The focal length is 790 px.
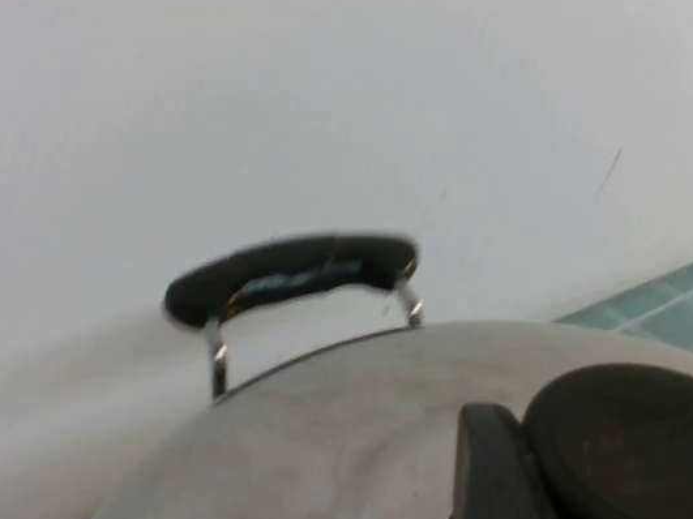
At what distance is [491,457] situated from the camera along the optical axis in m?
0.094

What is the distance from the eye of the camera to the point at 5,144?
27.8 centimetres

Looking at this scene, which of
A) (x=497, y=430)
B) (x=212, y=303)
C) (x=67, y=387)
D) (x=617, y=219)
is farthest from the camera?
(x=617, y=219)

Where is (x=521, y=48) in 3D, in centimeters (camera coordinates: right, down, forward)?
(7.9, -9.5, 36.1)

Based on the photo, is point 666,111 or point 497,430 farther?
point 666,111

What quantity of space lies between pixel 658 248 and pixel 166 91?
326 millimetres

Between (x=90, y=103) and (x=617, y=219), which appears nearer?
(x=90, y=103)

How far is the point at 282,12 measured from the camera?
29.8 cm

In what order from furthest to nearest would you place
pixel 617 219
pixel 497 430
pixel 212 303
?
pixel 617 219 > pixel 212 303 > pixel 497 430

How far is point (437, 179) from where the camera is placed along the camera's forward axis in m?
0.380

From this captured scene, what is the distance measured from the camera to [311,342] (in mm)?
401

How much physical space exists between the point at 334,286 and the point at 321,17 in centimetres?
11.1

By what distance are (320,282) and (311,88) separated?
0.324 feet

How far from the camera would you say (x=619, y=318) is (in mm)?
505

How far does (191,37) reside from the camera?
28.8cm

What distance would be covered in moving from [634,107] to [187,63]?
0.790 feet

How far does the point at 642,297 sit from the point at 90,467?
35.5 centimetres

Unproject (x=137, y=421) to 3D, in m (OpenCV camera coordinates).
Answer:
(-0.099, 0.077, 0.372)

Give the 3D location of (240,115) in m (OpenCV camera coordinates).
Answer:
(-0.042, -0.058, 0.314)

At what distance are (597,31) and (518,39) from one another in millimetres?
45

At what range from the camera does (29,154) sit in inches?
11.15

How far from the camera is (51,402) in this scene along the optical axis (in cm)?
34.3

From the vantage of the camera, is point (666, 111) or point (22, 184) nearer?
point (22, 184)
